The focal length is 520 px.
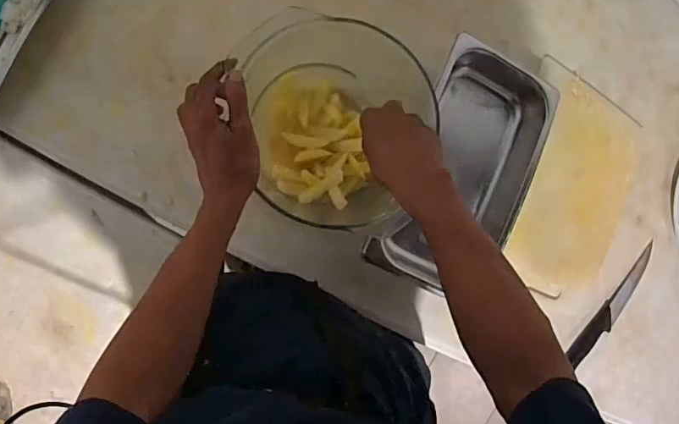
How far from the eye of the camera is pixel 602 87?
771mm

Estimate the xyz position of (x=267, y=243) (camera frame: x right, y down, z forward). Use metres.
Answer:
(-0.089, 0.039, 0.645)

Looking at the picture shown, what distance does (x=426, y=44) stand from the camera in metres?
0.720

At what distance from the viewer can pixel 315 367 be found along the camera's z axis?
0.469 m

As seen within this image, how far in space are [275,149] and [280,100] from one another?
6.3 centimetres

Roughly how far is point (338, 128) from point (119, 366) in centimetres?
38.9

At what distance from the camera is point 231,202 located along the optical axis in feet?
1.564

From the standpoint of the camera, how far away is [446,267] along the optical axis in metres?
0.450

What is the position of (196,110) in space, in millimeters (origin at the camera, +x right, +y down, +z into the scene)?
(-142, -101, 500)

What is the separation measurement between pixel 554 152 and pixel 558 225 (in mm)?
112

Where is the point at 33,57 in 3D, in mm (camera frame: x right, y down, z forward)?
(-405, -206, 588)

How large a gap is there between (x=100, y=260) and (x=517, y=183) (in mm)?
581

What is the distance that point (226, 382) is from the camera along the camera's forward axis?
0.412m

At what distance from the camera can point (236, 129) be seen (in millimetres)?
491

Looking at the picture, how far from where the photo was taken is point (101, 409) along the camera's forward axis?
13.07 inches

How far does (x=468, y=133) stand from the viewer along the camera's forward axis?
72.2cm

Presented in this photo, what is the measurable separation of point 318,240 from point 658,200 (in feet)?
2.012
